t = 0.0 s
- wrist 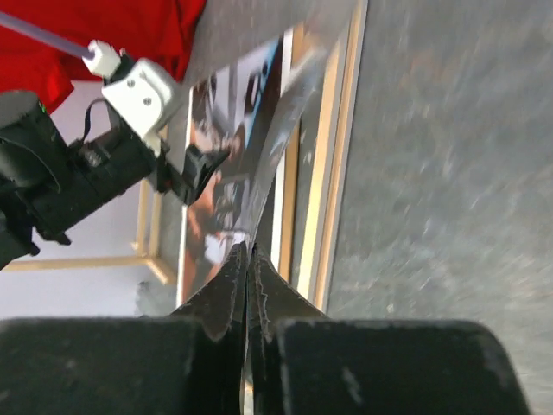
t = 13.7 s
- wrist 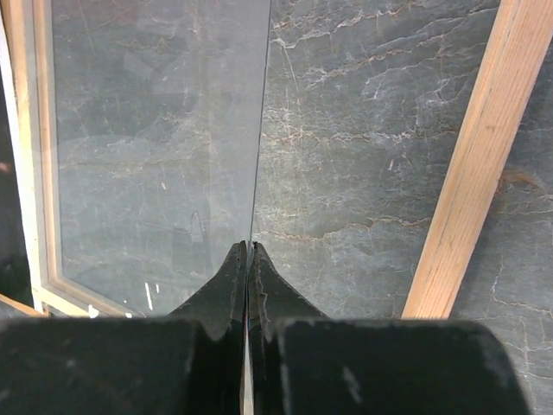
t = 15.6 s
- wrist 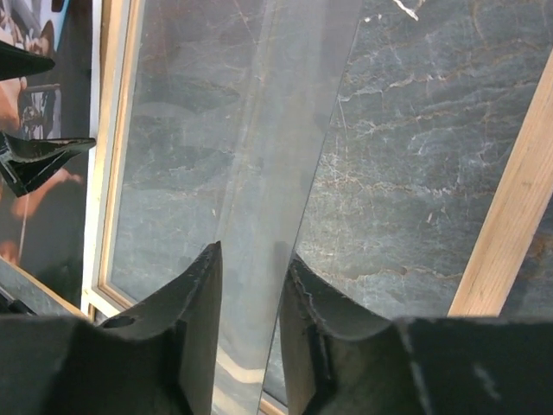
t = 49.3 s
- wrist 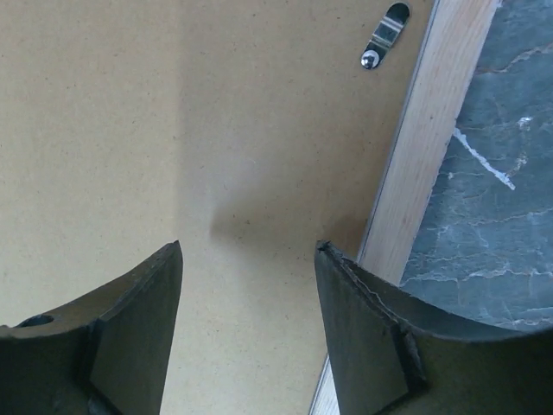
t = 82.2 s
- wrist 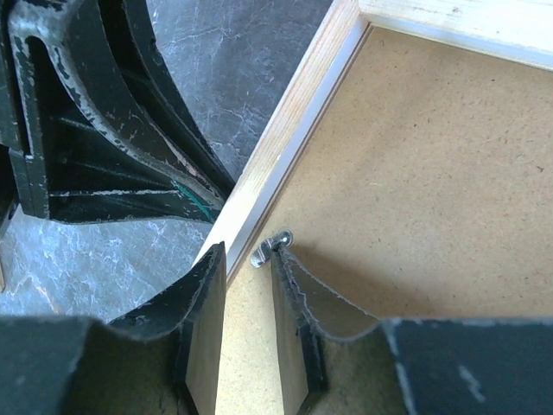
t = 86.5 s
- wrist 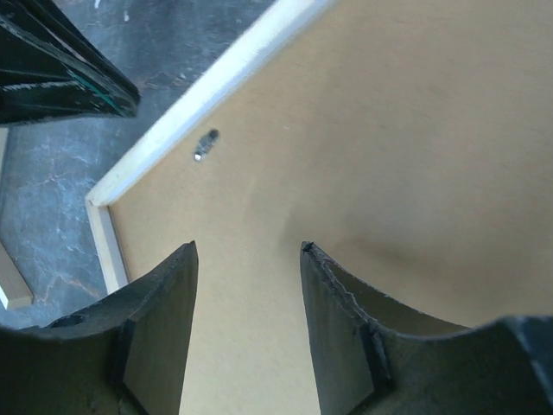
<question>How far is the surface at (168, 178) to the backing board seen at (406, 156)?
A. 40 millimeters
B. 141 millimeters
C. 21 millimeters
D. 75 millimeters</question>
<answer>B. 141 millimeters</answer>
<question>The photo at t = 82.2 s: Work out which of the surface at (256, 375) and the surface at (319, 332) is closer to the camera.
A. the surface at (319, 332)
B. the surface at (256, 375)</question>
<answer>A. the surface at (319, 332)</answer>
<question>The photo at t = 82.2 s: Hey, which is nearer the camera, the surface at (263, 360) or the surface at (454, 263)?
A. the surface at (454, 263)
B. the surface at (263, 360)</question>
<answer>A. the surface at (454, 263)</answer>
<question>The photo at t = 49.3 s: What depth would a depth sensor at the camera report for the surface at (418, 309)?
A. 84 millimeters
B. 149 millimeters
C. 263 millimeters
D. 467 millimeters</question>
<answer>A. 84 millimeters</answer>
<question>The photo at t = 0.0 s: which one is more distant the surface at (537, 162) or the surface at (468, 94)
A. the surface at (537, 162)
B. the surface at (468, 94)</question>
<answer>B. the surface at (468, 94)</answer>
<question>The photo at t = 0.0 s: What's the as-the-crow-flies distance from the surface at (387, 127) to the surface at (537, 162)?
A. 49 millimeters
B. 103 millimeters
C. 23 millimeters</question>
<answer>B. 103 millimeters</answer>
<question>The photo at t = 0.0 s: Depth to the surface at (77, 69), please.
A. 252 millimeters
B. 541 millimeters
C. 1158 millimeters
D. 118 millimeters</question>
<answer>B. 541 millimeters</answer>
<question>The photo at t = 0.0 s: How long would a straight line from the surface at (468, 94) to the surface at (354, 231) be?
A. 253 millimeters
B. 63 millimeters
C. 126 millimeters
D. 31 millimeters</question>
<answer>C. 126 millimeters</answer>
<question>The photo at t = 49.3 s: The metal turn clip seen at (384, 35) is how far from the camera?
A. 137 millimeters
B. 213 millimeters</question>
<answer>A. 137 millimeters</answer>
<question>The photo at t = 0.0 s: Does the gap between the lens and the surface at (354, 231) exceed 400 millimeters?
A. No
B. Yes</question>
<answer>A. No</answer>
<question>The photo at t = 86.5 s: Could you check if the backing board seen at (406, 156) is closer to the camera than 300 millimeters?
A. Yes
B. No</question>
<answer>A. Yes</answer>
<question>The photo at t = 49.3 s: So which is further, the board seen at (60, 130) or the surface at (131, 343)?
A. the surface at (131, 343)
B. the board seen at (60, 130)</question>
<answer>B. the board seen at (60, 130)</answer>
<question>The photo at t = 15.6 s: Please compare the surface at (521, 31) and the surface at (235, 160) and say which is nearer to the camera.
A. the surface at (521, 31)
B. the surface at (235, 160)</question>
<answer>A. the surface at (521, 31)</answer>
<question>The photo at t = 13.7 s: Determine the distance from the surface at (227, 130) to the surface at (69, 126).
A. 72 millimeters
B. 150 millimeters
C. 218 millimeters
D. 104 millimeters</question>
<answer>B. 150 millimeters</answer>
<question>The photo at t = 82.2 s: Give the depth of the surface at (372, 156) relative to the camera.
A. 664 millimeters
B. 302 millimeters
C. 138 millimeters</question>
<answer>C. 138 millimeters</answer>
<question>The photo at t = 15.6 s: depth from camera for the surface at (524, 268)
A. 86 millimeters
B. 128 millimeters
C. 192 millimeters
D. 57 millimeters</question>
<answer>C. 192 millimeters</answer>
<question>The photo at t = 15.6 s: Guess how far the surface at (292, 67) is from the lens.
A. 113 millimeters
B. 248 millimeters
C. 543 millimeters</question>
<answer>B. 248 millimeters</answer>
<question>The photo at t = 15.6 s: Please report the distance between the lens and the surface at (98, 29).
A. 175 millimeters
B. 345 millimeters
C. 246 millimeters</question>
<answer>B. 345 millimeters</answer>
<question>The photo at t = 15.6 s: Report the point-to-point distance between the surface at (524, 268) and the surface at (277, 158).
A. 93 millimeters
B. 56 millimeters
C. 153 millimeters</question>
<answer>C. 153 millimeters</answer>
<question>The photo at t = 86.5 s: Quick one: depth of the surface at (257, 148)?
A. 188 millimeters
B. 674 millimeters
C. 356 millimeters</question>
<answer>A. 188 millimeters</answer>
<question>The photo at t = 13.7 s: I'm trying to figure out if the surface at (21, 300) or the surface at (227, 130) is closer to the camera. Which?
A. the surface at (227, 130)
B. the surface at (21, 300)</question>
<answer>A. the surface at (227, 130)</answer>
